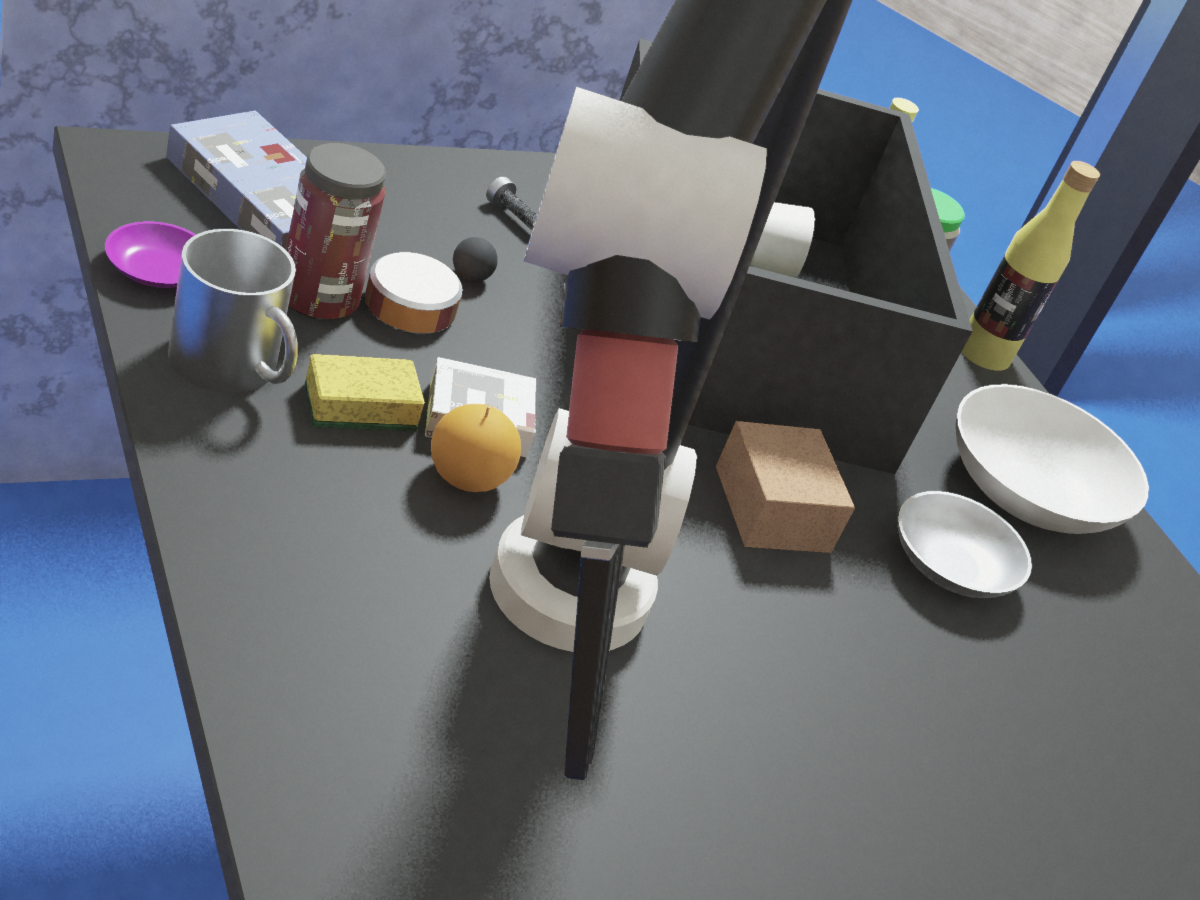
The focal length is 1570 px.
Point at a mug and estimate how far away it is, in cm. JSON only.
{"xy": [229, 322], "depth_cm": 124.1}
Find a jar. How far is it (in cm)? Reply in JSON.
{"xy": [334, 229], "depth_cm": 133.0}
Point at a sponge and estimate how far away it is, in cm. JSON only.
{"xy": [363, 393], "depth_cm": 128.5}
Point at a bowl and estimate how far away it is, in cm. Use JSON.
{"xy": [1048, 460], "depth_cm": 154.7}
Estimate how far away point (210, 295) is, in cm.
122.7
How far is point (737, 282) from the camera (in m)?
1.045
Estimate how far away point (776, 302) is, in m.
1.348
